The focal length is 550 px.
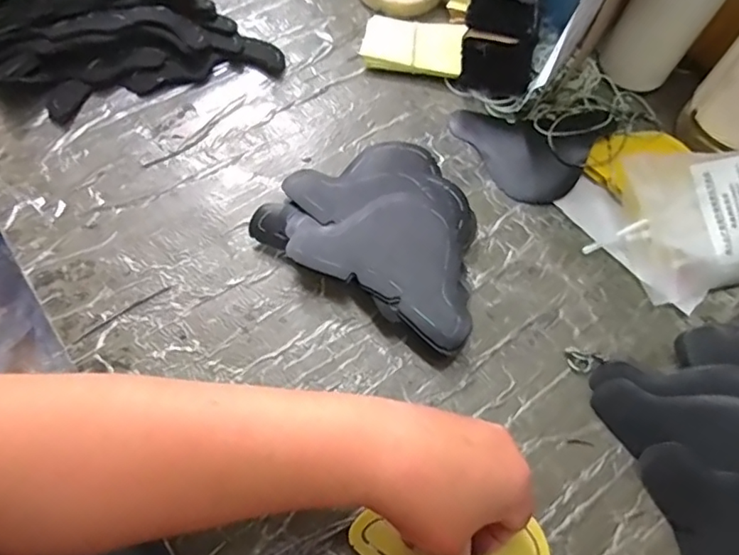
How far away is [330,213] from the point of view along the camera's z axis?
40.4cm

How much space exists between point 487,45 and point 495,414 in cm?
29.2

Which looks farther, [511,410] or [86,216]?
[86,216]

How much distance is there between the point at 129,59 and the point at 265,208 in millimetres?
197

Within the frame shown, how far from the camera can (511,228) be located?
1.438ft

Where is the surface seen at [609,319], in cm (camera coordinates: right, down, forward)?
(17.8, 3.1, 40.9)

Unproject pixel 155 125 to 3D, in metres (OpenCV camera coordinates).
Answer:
(-0.178, -0.126, 0.458)

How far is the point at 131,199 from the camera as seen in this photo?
427mm

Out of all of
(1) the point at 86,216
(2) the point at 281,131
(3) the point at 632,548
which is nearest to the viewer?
(3) the point at 632,548

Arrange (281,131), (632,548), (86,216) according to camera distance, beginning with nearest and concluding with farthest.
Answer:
(632,548), (86,216), (281,131)

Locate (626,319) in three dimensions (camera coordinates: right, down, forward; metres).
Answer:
(0.191, 0.031, 0.410)

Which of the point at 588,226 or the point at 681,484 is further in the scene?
the point at 588,226

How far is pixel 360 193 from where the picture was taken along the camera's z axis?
0.41 m

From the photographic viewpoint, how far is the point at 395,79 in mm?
498

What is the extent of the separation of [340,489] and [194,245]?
0.766 feet

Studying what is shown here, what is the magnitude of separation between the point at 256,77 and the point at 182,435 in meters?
0.34

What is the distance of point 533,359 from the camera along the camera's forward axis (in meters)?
0.39

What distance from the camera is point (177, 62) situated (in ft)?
1.57

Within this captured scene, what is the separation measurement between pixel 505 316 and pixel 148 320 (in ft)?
0.84

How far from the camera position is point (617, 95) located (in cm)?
49.7

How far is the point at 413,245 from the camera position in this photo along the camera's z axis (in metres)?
0.39

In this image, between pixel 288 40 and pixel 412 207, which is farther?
pixel 288 40

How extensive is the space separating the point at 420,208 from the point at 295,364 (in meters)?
0.14
